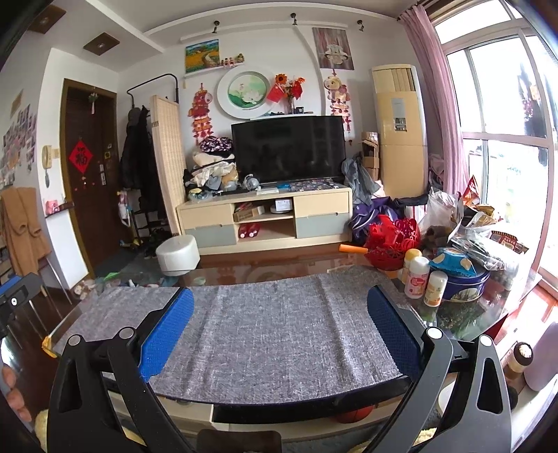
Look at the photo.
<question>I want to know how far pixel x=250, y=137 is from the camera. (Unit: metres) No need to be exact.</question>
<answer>It's about 1.89m away.</answer>
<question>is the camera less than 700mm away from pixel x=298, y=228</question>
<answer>no</answer>
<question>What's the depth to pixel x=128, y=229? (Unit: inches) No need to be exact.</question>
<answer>Around 82in.</answer>
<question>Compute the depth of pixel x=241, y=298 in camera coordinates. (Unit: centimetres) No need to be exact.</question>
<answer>Approximately 57cm.</answer>
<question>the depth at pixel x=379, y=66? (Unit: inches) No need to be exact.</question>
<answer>56in.</answer>
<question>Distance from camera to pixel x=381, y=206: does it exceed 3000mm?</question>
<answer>no</answer>
